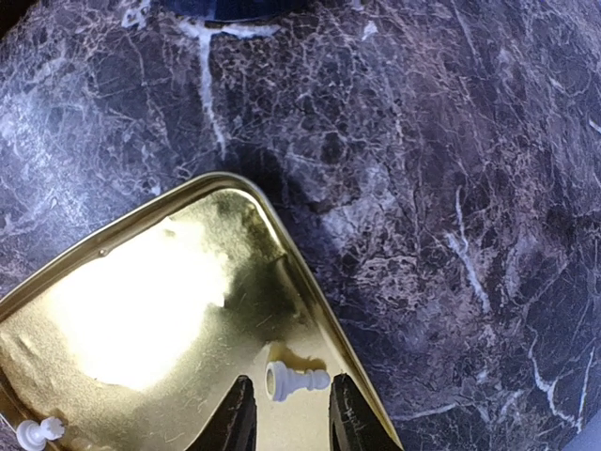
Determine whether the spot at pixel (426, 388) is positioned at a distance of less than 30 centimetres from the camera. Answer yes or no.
yes
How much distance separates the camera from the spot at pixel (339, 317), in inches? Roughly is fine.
~5 inches
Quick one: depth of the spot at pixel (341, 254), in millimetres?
~114 millimetres
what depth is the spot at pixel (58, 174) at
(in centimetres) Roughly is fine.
~10 centimetres
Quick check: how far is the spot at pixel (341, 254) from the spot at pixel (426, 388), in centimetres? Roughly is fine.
~8 centimetres
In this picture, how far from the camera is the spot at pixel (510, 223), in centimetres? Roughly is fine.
~12 centimetres
